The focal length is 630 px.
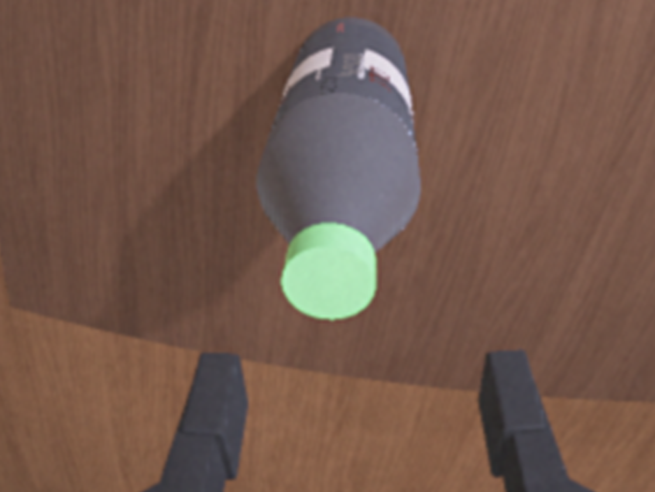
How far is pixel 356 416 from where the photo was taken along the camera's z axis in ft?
5.22

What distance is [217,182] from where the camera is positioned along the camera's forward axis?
422mm

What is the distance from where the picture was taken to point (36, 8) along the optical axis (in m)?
0.36

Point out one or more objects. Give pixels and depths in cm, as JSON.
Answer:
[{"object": "bottle", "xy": [340, 165], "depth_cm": 22.4}]

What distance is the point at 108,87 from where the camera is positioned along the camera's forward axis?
386mm

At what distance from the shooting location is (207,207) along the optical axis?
17.12 inches
